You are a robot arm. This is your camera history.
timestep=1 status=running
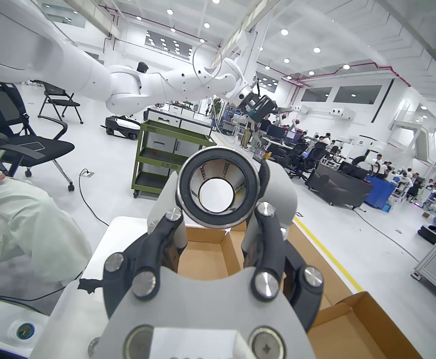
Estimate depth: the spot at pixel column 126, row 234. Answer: Measured from the camera, the spot at pixel column 126, row 234 is 0.56m away.
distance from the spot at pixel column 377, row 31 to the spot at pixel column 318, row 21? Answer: The vector from the spot at pixel column 377, row 31 to the spot at pixel column 318, row 21 has a length of 1.22m.
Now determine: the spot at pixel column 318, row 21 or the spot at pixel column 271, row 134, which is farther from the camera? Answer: Given the spot at pixel column 318, row 21 and the spot at pixel column 271, row 134, the farther one from the lens is the spot at pixel column 271, row 134.
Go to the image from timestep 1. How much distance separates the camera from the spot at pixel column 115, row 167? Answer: The range from the camera to the spot at pixel column 115, row 167 is 2.14m.
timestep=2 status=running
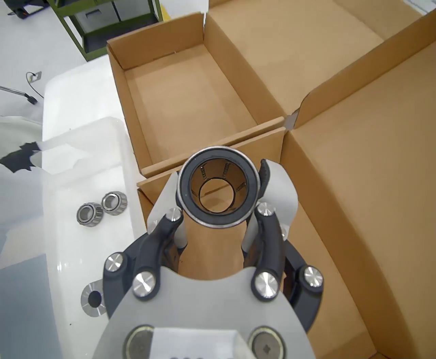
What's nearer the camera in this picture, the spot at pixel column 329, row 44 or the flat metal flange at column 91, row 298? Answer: Of the spot at pixel column 329, row 44 and the flat metal flange at column 91, row 298, the lower depth value goes to the flat metal flange at column 91, row 298.
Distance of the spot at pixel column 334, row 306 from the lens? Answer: Along the camera's viewing axis, the spot at pixel column 334, row 306 is 0.20m out.
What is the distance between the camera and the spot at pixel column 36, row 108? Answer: Relative to the camera, the spot at pixel column 36, row 108 sits at a depth of 1.19m.
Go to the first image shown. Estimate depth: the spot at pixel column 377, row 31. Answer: Measured from the camera, the spot at pixel column 377, row 31 is 2.80m away.
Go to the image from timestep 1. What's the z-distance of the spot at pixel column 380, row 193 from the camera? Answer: The spot at pixel column 380, row 193 is at a depth of 3.53m.
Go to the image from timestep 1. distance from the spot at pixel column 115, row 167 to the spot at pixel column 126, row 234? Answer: The real-world distance between the spot at pixel column 115, row 167 and the spot at pixel column 126, row 234 is approximately 1.88m.
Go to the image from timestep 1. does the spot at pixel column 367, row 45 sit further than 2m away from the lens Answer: Yes
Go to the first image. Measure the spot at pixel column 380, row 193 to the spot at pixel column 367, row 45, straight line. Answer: Straight-line distance, the spot at pixel column 380, row 193 to the spot at pixel column 367, row 45: 3.43m.
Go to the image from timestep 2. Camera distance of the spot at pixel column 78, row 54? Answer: The estimated depth of the spot at pixel column 78, row 54 from the camera is 1.40m.
